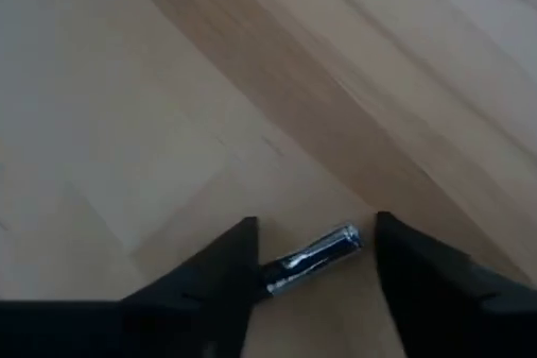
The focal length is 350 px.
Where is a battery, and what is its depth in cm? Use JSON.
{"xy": [314, 256], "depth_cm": 9.9}
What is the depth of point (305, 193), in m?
0.10
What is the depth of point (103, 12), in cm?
12.0
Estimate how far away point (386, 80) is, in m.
0.10
